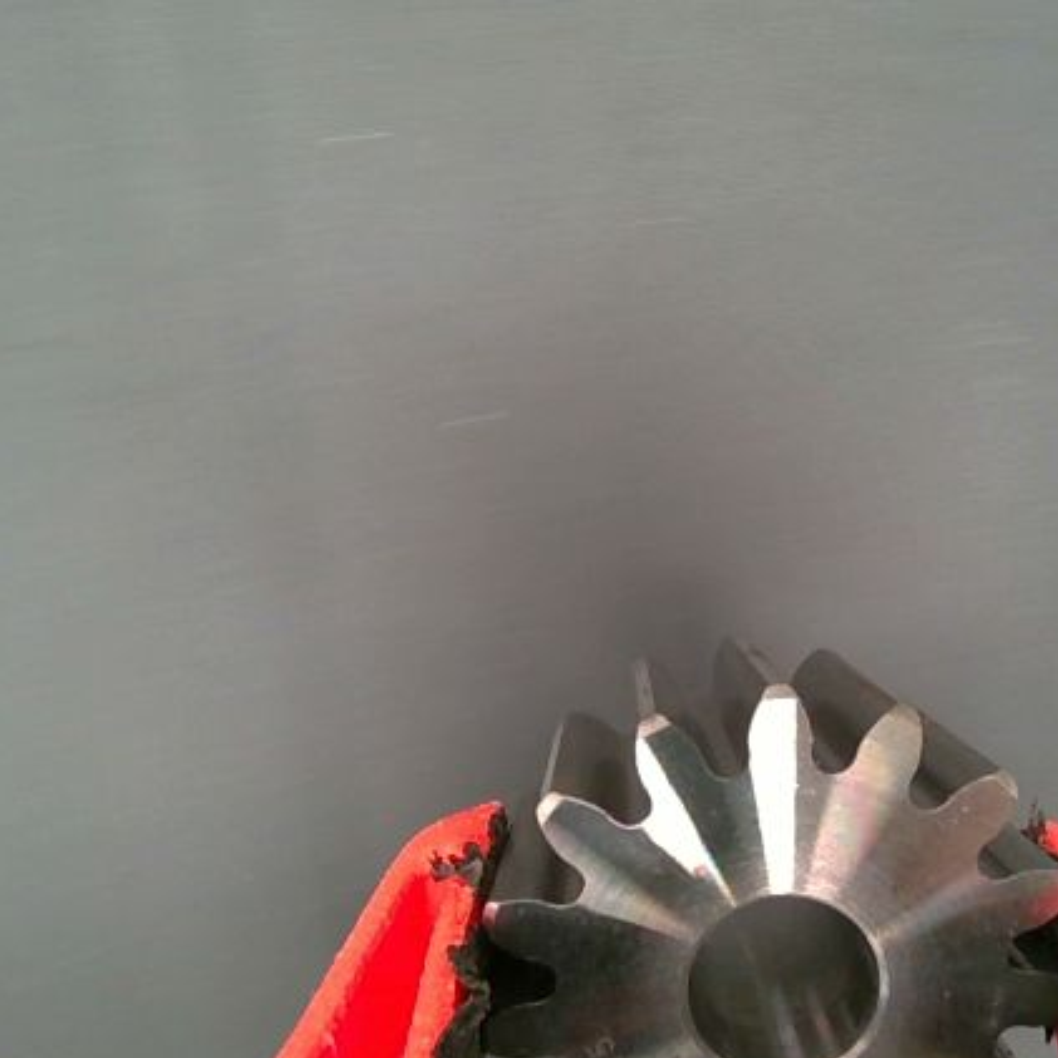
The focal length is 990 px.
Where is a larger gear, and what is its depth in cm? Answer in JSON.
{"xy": [782, 968], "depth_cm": 7.8}
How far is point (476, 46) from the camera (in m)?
0.152
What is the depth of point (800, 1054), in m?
0.078
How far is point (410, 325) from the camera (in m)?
0.158
